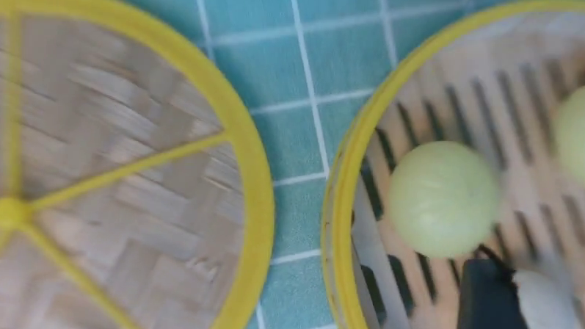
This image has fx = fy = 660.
- Please tell me the depth of the spot at (161,314) as seen from the camera. Reply in plain English.
- The spot at (161,314) is at a depth of 32.1 centimetres.
- Please tell me the depth of the spot at (187,193) as seen from the camera. Reply in plain English.
- The camera is separated from the spot at (187,193) by 32.2 centimetres.
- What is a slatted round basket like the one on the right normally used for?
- It is normally used for steaming food such as buns or dumplings.
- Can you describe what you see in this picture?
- A round woven lid with a yellow rim lies beside a yellow-rimmed steamer basket holding pale green round items, on a teal surface with white grid lines, with a dark gripper at the lower right.
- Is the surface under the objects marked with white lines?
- Yes, it is.
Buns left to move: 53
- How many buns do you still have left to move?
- I have 53 buns left to move.
- ok so the spot at (18,136) and the spot at (383,48), which one is further away from the camera in this shot
Reply in plain English.
- Between the spot at (18,136) and the spot at (383,48), the more distant from the lens is the spot at (383,48).
- How far is the basket at (338,223) from where the picture was taken? Reply in plain English.
- The range from the camera to the basket at (338,223) is 29.0 centimetres.
